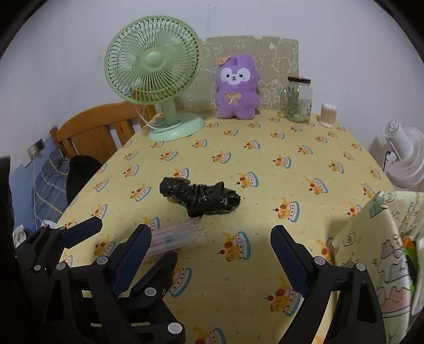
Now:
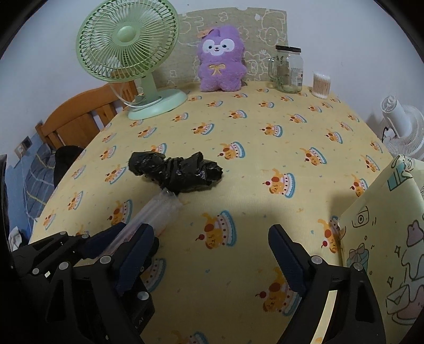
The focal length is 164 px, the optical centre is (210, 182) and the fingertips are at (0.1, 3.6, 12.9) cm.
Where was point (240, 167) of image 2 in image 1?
[254, 195]
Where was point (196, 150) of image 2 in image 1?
[218, 178]
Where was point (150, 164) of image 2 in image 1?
[180, 189]
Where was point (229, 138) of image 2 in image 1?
[245, 168]
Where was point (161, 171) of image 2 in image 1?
[189, 196]
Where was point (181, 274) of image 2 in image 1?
[205, 280]
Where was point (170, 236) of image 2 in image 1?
[196, 250]
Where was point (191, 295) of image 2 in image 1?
[213, 298]
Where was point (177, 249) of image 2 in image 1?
[202, 261]
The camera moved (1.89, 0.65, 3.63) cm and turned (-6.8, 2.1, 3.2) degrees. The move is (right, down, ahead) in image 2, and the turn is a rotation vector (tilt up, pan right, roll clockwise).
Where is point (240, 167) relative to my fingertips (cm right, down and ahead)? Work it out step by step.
Match in image 1: (254, 195)
Lens distortion: small
Without the rotation = (254, 195) rotated by (6.8, -2.1, -3.2) degrees = (248, 173)
Shift in x = 248 − 240 = 8 px, too small to triangulate
Depth by eye ≈ 20.0 cm
Right of the camera = (x − centre x) × depth ÷ focal length = (240 − 210) × 20.0 ÷ 164 = 3.7 cm
Down from the camera = (y − centre y) × depth ÷ focal length = (167 − 182) × 20.0 ÷ 164 = -1.8 cm
From the fingertips = (right, down, depth) − fingertips = (3.7, -1.8, 20.0) − (0.1, 3.6, 12.9) = (3.6, -5.4, 7.1) cm
Between the fingers? no
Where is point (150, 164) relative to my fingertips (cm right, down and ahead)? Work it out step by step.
Match in image 1: (180, 189)
Lens distortion: too large to triangulate
Depth by eye ≈ 16.4 cm
Right of the camera ≈ -6.4 cm
Down from the camera ≈ -1.9 cm
From the fingertips = (right, down, depth) − fingertips = (-6.4, -1.9, 16.4) − (0.1, 3.6, 12.9) = (-6.5, -5.5, 3.5) cm
Between the fingers? no
